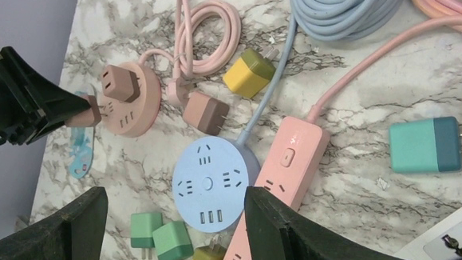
Q: teleop here, will the yellow plug at column 247, row 77 fit between the pads at 9.1 centimeters open?
A: Yes
Q: How far from the camera would you say the yellow plug at column 247, row 77 is? Answer in cm.
A: 36.0
Q: Find the distance between the long pink power strip at column 301, row 138 and the camera. Answer in cm.
A: 32.6
